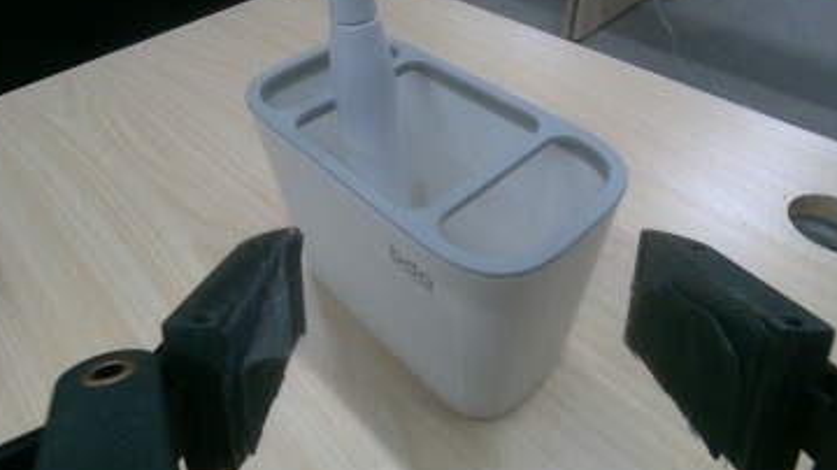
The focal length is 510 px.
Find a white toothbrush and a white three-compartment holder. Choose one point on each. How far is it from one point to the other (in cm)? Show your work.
White toothbrush: at (363, 75), depth: about 17.3 cm
White three-compartment holder: at (440, 285), depth: about 15.5 cm
Offset across the image: about 7.4 cm
Depth offset = 17.3 - 15.5 = 1.8 cm
Distance = sqrt(offset across the image^2 + depth offset^2) = sqrt(7.4^2 + 1.8^2) = 7.6 cm
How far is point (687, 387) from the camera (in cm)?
8.2
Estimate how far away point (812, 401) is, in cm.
6.6
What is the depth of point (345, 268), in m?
0.224
